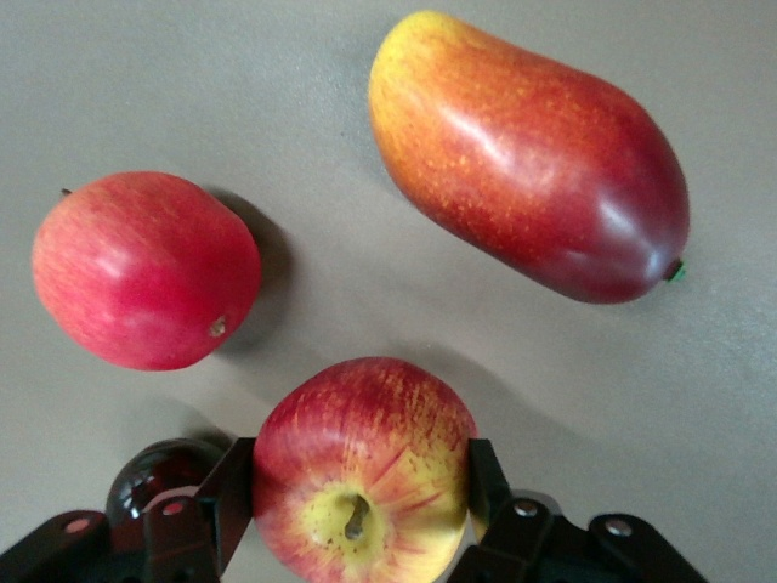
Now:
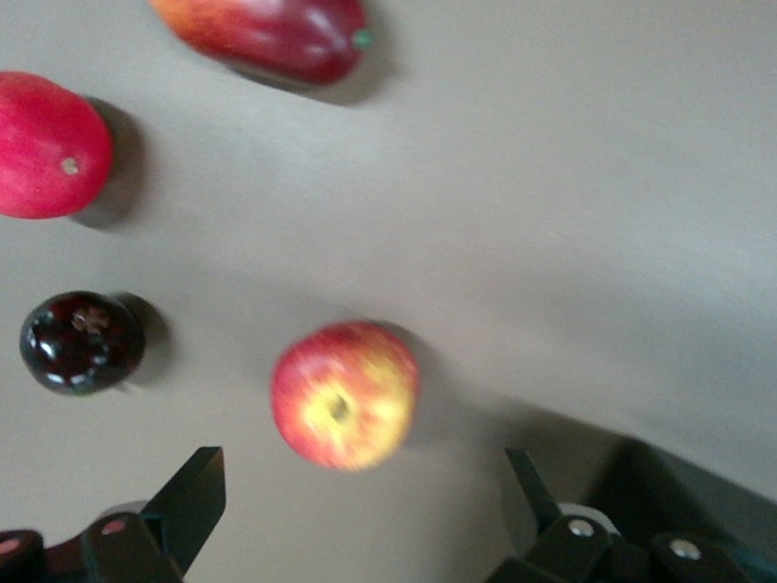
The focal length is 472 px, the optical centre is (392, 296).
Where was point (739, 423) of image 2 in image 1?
out of view
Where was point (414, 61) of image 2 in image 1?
[697, 267]
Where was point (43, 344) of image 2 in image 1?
hidden
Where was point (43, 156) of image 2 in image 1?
[189, 318]
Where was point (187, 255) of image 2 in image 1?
hidden
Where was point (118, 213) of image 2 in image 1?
[241, 343]
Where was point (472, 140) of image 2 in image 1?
[745, 382]
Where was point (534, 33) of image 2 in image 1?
out of view
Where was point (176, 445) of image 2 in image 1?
out of view
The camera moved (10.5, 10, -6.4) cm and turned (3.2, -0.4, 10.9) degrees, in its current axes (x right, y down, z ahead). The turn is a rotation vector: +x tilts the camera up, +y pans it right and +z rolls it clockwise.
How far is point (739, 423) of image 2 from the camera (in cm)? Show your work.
In image 1: out of view, so can't triangulate
Depth ≈ 25.1 cm
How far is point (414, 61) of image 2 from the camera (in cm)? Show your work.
In image 1: (697, 267)
Lens distortion: small
Corrected for the turn = (697, 267) rotated by (-3.2, 0.4, -10.9) degrees = (692, 236)
Disparity in x = 692 − 414 = 278 px
Pixels from centre = 692 − 392 = 300 px
Depth = (focal length × move right − pixels from centre × move ahead) ÷ disparity = (472 × 10.5 − 300 × (-6.4)) ÷ 278 = (4956 − (-1920)) ÷ 278 = 6876 ÷ 278 = 24.7 cm
